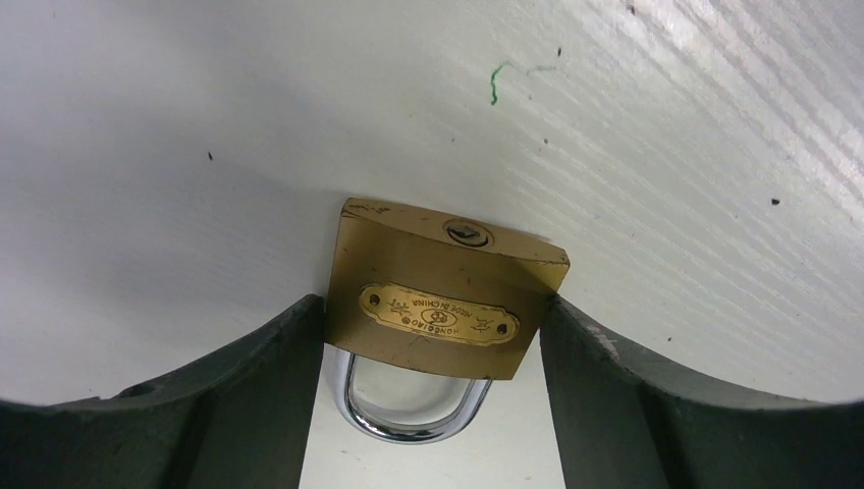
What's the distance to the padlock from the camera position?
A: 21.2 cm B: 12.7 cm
B

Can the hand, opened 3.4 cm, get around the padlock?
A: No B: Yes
A

